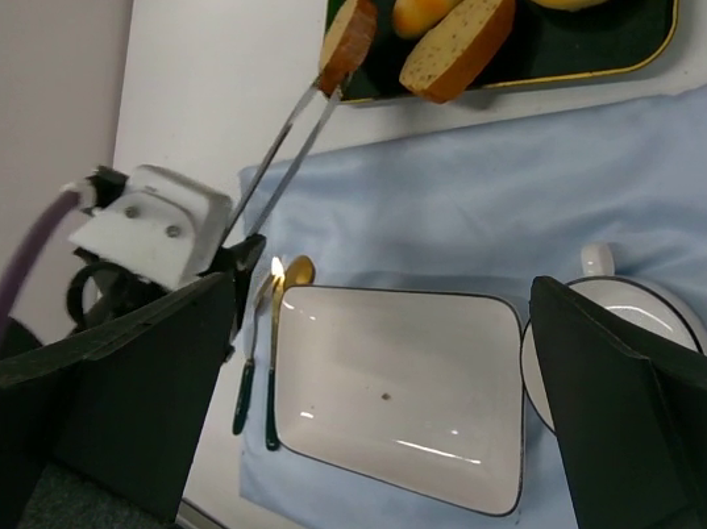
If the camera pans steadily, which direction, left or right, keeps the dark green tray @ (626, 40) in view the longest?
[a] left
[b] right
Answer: [b]
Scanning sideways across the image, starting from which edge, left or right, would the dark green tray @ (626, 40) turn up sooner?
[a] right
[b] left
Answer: [a]
